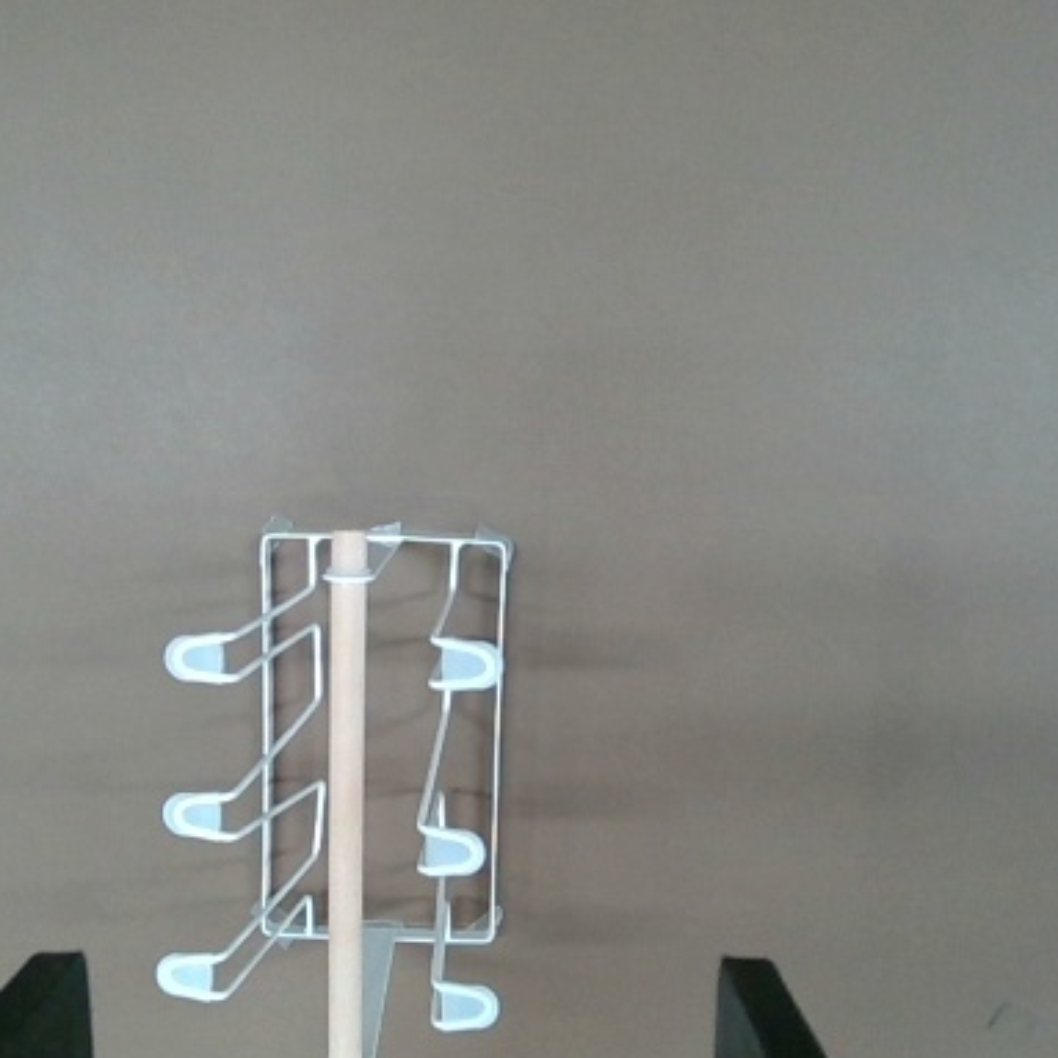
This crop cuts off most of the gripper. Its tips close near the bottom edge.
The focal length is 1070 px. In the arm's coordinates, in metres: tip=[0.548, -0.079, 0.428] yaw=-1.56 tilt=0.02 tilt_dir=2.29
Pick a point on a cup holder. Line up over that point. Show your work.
Cup holder: at (338, 827)
Spot straight below the gripper: (463, 652)
Offset right in the picture ≈ -0.046 m
Offset up in the picture ≈ -0.046 m
Picture right, in the arm's axes = (cos(yaw), sin(yaw)) = (cos(-1.56), sin(-1.56)) = (0.011, -1.000)
Picture up, in the arm's axes = (-sin(yaw), cos(yaw)) = (1.000, 0.011)
Move = offset right · picture right + offset up · picture up = -0.046 · (0.011, -1.000) + (-0.046) · (1.000, 0.011) = (-0.047, 0.045) m
New position = tip + move = (0.548, -0.079) + (-0.047, 0.045) = (0.501, -0.034) m
Distance to move = √((-0.047)² + 0.045²) = 0.065 m
Lined up already (within 0.02 m)? 0.065 ≥ 0.02, so no
